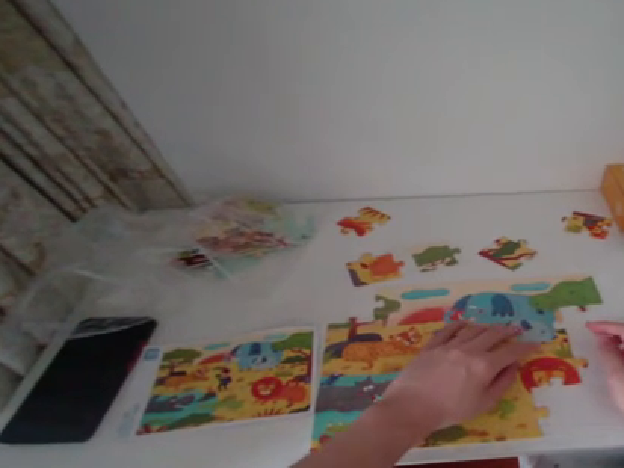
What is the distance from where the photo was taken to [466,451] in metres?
0.389

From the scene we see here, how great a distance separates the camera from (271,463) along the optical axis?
1.433 feet

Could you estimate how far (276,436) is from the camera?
1.501 feet

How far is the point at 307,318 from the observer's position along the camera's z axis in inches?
22.01

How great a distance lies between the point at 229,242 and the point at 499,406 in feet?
1.389

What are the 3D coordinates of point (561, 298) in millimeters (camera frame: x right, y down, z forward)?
(278, 98, 482)

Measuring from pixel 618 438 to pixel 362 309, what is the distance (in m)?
0.317

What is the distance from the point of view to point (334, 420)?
455mm

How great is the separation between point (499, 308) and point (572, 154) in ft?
1.069

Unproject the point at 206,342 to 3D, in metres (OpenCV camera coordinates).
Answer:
(-0.103, 0.157, 0.572)

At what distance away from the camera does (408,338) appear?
498mm

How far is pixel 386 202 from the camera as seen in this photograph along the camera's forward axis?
699mm

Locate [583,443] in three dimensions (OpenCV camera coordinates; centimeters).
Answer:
(23.4, 25.3, 35.9)

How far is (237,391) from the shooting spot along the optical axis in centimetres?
50.7

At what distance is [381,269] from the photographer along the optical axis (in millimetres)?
593
